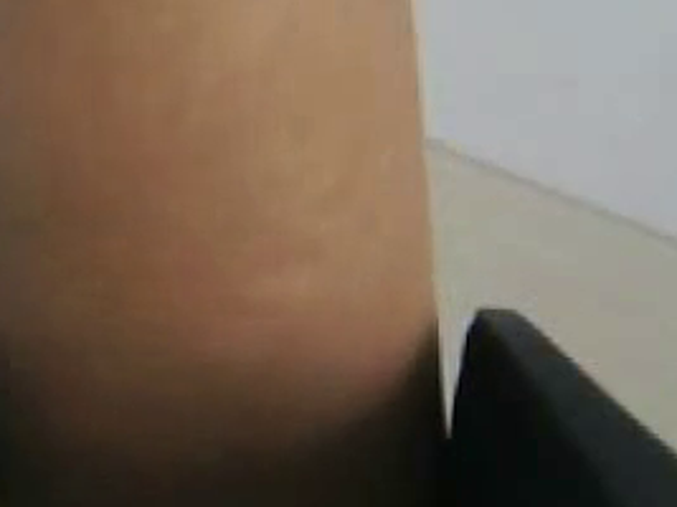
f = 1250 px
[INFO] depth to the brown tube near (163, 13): 8 centimeters
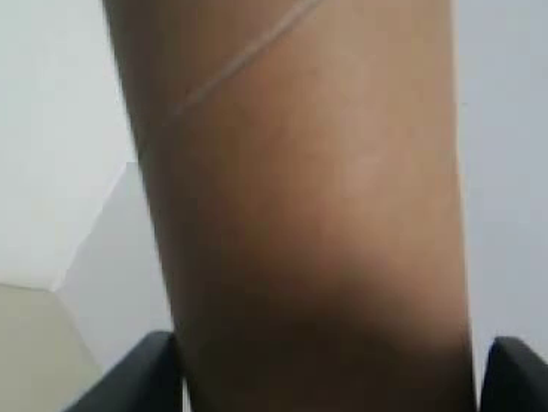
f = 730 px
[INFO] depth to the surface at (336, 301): 9 centimeters
